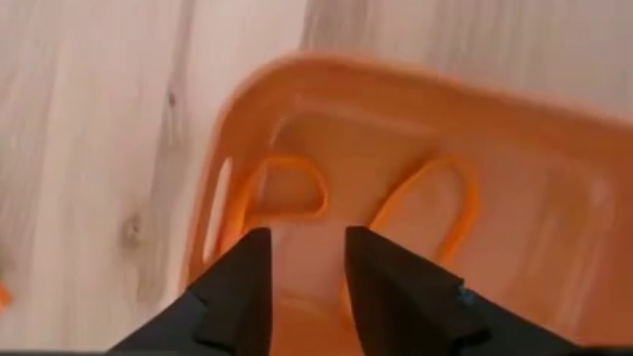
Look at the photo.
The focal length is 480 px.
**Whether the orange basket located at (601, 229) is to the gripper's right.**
Yes.

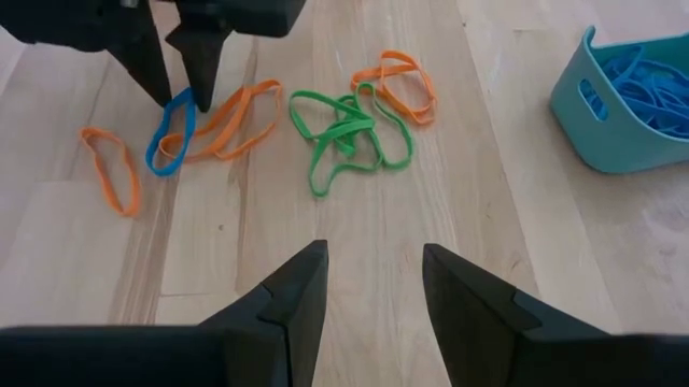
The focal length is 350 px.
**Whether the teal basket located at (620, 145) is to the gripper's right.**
Yes.

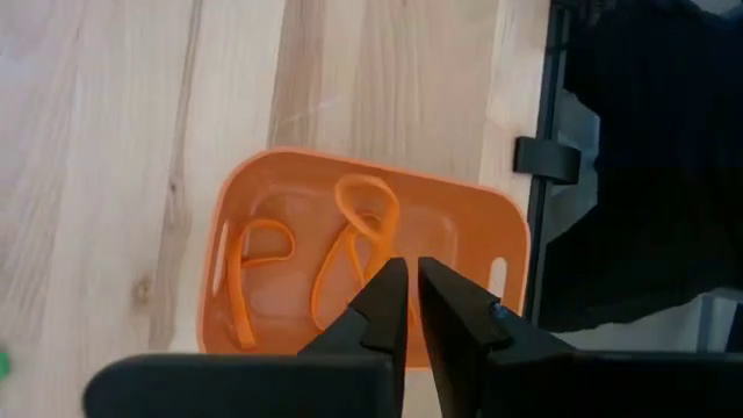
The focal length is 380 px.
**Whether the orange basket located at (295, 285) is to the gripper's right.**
No.

